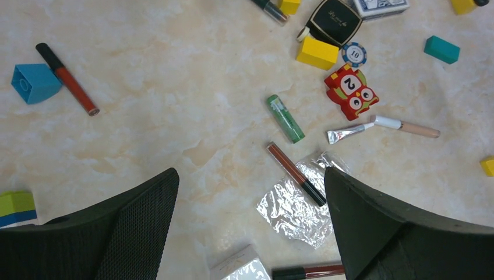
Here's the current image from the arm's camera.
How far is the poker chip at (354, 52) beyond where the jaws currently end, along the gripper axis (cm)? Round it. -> 26 cm
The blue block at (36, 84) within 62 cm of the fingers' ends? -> yep
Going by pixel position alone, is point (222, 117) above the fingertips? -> yep
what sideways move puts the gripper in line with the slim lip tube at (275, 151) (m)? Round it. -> right 0.03 m
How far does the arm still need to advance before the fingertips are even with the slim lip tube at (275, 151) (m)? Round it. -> 0.12 m
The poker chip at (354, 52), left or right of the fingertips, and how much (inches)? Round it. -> right 6 in
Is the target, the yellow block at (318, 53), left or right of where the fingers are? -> right
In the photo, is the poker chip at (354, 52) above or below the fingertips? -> above
